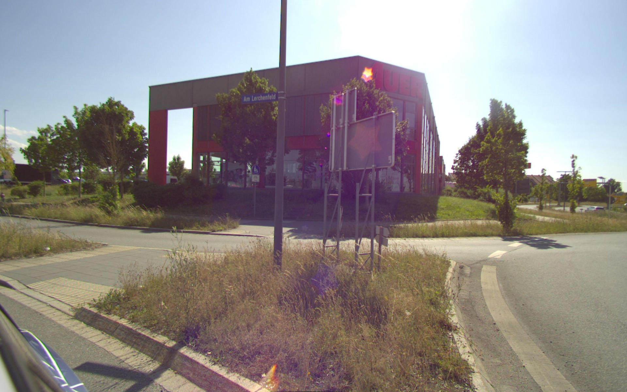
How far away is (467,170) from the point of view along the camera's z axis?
1795 inches

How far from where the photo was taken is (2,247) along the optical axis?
7.57 metres

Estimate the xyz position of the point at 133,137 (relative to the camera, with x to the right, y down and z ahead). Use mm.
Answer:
(-14306, -4548, 26569)

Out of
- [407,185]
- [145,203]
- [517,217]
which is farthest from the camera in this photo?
[407,185]

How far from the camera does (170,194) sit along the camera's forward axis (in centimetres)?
2344

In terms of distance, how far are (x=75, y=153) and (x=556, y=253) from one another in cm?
3431

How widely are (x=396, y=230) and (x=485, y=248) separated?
11.8 feet

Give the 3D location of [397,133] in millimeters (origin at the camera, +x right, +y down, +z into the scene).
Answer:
(1487, -1001, 5452)

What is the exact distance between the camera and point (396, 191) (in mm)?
28052

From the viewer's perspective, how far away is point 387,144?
18.0ft

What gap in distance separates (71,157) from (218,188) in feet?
44.4

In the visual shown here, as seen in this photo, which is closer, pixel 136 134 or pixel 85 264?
pixel 85 264

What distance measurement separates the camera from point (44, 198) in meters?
30.6

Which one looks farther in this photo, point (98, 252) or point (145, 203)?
point (145, 203)

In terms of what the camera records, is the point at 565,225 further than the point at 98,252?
Yes

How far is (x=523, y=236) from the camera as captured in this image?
1356cm

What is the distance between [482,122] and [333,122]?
81.4 feet

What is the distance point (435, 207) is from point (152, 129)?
29818 mm

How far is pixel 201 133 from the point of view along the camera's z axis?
32429 mm

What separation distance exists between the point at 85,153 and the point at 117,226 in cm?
1425

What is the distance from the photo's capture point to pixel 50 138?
88.0ft

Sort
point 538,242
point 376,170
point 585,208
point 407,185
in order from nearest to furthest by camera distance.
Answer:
point 376,170 → point 538,242 → point 407,185 → point 585,208

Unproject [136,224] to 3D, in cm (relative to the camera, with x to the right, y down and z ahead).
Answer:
(-792, 133, 1505)
